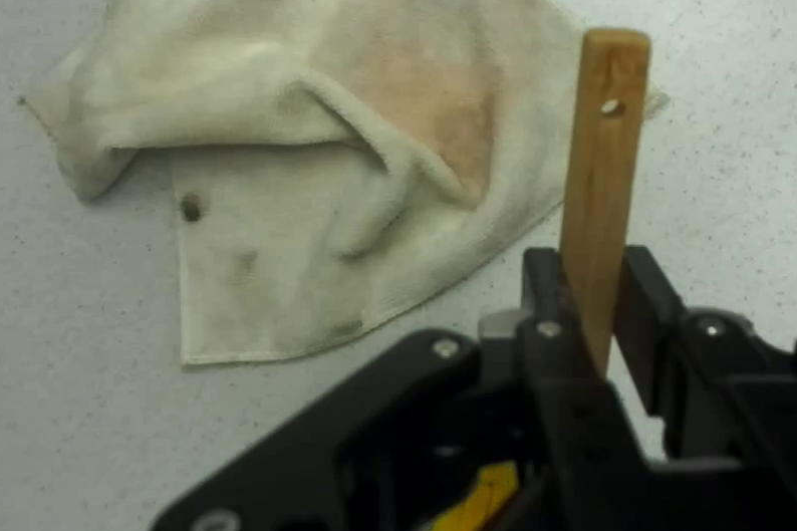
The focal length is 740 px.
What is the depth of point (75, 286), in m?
0.40
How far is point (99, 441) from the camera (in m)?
0.40
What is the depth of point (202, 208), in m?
0.38
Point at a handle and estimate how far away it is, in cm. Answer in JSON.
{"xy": [601, 151], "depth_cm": 15.6}
